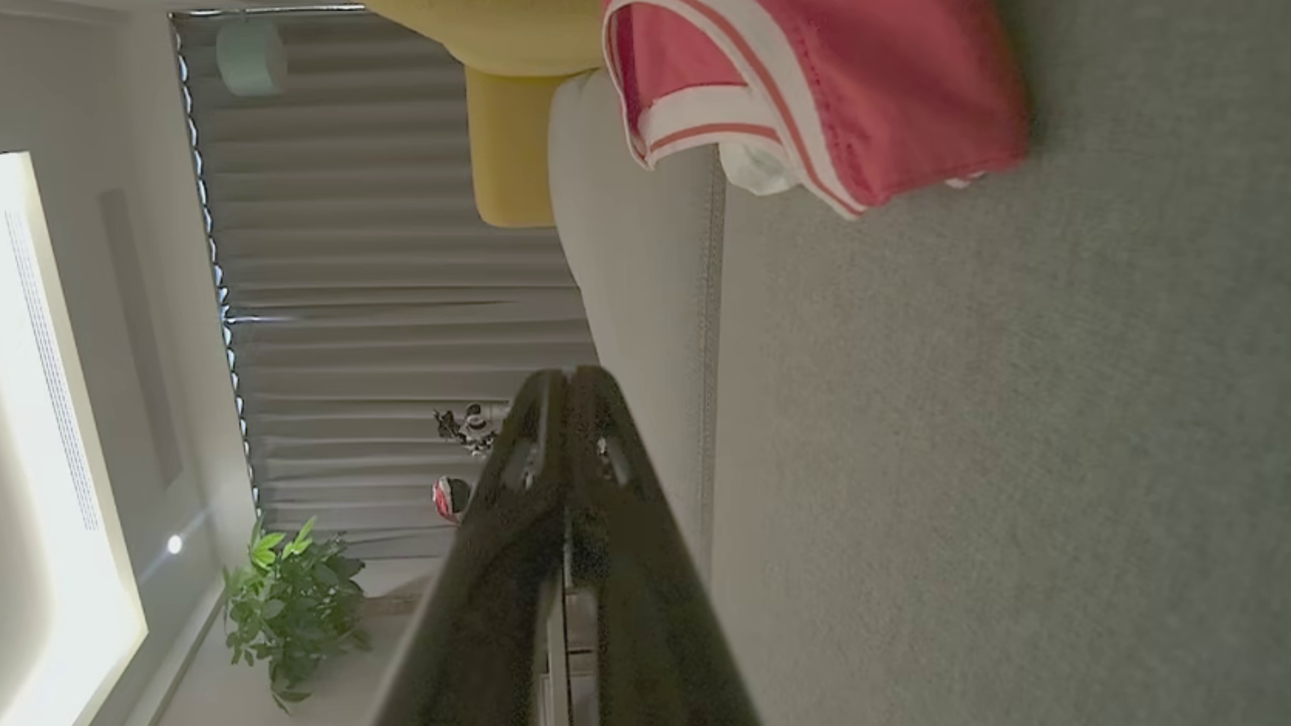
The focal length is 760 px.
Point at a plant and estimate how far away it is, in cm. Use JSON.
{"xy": [289, 589], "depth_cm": 344.7}
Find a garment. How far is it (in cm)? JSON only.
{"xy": [803, 40], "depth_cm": 19.6}
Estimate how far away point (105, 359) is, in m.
3.482
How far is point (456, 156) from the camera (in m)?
3.860
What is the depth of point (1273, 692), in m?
0.122
